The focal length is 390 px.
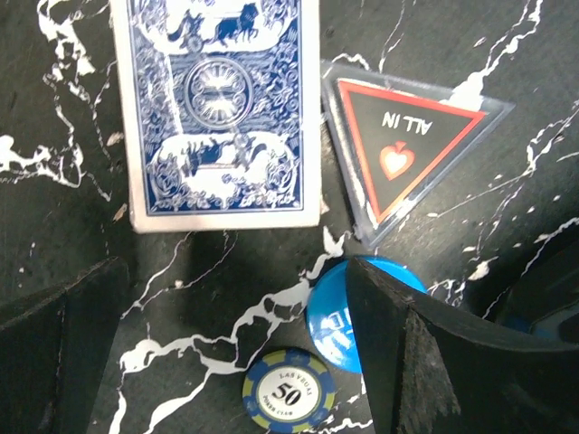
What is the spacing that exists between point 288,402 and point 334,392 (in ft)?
0.067

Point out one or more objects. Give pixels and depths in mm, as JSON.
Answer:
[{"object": "blue card deck", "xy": [223, 108], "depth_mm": 129}, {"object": "blue disc", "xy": [331, 316], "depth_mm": 159}]

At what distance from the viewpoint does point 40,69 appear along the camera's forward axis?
0.136 meters

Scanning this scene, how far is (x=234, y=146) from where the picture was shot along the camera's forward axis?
0.430ft

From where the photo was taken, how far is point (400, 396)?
98 mm

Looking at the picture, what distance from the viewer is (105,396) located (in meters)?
0.166

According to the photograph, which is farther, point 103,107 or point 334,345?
point 334,345

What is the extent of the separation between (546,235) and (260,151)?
12.1 centimetres

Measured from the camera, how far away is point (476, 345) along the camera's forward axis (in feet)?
0.221

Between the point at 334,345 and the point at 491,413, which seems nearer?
the point at 491,413

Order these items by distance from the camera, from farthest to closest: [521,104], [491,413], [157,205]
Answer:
[521,104]
[157,205]
[491,413]

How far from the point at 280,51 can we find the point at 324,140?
37mm

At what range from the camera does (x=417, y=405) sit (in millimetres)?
89

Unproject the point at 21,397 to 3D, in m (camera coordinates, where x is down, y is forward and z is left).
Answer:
(0.038, 0.077, 0.057)

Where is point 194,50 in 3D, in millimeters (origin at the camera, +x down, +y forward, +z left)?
(-54, 124, 31)

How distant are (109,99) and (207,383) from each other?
124 mm

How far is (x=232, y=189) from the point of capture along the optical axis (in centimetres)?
13.4

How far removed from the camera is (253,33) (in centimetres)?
12.5
